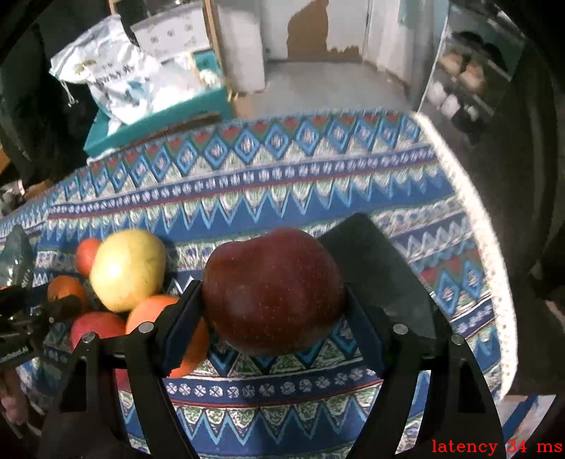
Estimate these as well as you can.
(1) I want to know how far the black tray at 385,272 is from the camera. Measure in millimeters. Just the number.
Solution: 168
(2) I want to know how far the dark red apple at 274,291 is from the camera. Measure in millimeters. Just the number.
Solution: 86
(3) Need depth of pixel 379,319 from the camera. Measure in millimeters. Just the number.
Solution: 75
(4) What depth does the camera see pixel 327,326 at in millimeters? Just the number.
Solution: 93
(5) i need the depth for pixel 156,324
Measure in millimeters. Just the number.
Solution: 72
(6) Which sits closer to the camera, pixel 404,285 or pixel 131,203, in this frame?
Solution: pixel 404,285
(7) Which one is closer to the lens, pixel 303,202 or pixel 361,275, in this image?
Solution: pixel 361,275
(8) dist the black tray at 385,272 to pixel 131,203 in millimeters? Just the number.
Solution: 284
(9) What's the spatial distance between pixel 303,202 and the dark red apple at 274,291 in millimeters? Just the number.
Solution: 143
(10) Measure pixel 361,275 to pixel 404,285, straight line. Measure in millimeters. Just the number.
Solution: 42
